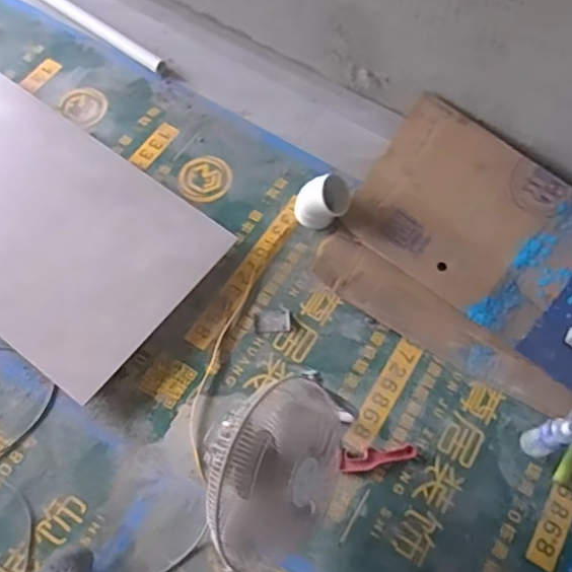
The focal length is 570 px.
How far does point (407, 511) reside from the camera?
4.411ft

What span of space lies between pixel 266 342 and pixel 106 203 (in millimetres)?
564

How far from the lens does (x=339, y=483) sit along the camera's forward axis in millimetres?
1347

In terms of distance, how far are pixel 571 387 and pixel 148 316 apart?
3.574 feet

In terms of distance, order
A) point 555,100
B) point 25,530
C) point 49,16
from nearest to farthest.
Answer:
point 25,530 < point 555,100 < point 49,16

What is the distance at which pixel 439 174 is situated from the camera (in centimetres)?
158.0

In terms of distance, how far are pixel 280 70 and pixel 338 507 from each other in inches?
52.54

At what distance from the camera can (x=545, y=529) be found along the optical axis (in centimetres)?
133.9

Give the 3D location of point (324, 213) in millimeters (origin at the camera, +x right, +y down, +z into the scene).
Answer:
(109, -208, 1633)

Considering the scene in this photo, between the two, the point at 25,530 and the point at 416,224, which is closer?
the point at 25,530

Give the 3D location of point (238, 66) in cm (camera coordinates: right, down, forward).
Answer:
(-15.6, -72.6, 187.9)

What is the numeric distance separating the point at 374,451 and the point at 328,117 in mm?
1029

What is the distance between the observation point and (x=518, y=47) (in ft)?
4.64

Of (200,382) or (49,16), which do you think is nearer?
(200,382)

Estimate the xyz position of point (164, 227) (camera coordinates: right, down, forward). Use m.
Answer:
(-0.314, -0.151, 1.473)

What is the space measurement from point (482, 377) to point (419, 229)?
0.44 meters

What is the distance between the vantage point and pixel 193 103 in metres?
1.83

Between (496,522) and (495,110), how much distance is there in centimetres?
107.2

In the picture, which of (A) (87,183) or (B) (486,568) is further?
(A) (87,183)

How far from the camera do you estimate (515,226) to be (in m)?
1.55

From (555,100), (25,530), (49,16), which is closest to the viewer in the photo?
(25,530)

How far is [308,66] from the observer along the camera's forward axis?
71.89 inches

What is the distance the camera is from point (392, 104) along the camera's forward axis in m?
1.66
